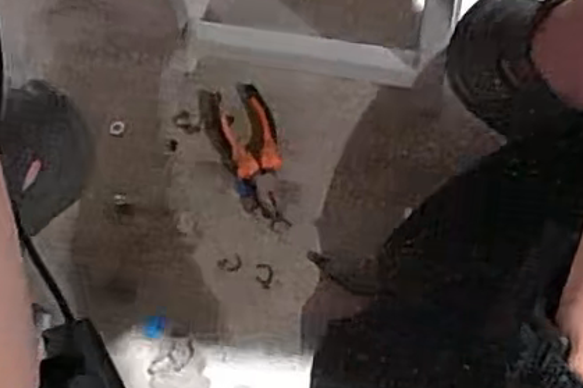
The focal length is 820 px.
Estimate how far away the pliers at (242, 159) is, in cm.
79.5
